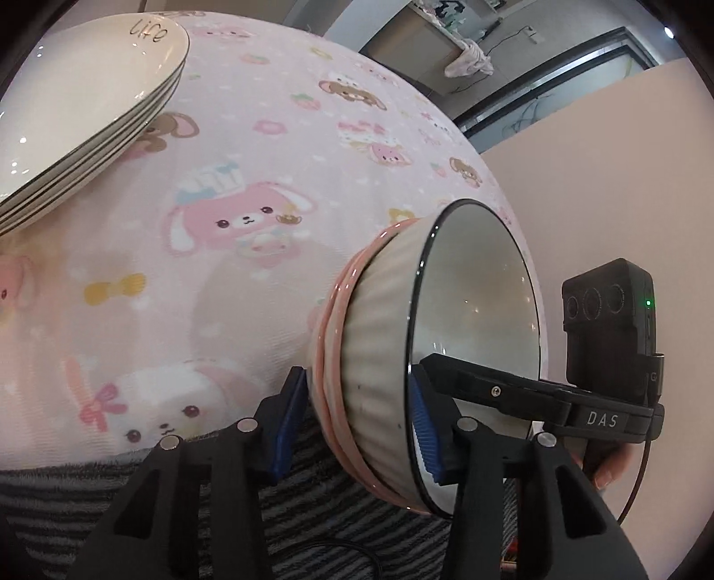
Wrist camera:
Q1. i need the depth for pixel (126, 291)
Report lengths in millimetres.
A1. 97 mm

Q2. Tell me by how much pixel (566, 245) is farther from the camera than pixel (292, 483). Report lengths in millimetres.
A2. 362 mm

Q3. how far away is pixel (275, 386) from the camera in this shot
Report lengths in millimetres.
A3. 132 mm

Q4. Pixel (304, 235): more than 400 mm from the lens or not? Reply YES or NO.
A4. NO

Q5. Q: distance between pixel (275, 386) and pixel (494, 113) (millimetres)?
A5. 2327 mm

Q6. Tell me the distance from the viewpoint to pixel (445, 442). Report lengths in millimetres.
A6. 70 mm

